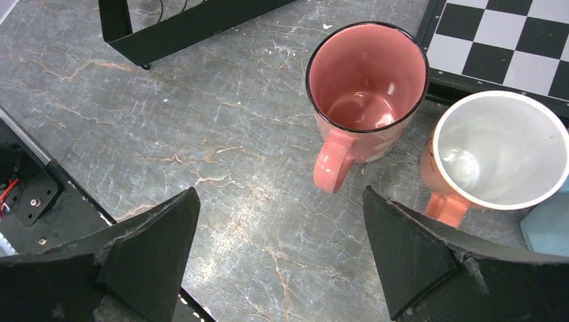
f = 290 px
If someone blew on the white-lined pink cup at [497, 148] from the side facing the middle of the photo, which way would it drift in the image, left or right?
Right.
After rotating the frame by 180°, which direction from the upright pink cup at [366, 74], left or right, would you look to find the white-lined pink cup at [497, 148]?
Left.
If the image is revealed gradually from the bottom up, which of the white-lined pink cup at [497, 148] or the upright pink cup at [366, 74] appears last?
The upright pink cup.
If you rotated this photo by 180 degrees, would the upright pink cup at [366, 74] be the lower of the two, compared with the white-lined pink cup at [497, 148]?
Yes.
